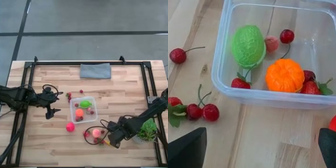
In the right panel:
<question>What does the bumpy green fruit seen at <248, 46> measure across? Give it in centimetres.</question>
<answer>4.9 cm</answer>
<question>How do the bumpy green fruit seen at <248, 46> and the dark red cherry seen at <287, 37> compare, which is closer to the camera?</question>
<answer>the bumpy green fruit</answer>
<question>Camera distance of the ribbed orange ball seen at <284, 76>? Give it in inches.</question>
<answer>9.4 in</answer>
